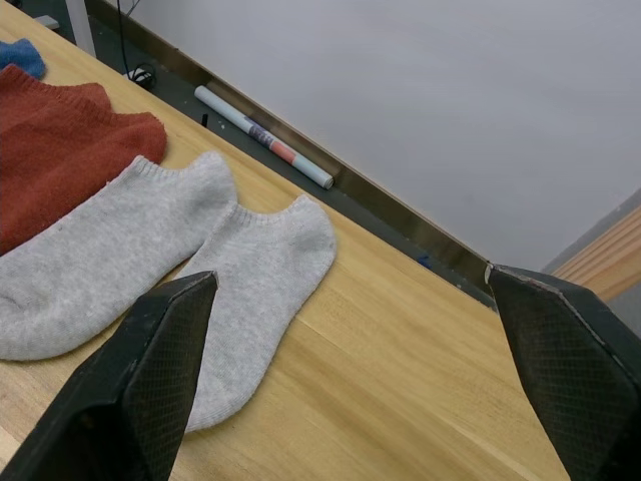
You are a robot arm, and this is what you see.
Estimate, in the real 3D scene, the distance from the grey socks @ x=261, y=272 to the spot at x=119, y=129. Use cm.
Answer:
17.9
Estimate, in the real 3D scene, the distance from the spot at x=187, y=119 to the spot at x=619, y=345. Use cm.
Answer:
35.8
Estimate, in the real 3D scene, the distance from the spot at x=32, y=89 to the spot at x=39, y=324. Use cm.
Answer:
23.4
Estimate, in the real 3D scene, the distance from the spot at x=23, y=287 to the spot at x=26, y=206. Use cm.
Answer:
6.5
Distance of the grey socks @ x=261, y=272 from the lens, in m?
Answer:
0.262
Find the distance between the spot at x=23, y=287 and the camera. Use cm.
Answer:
21.3
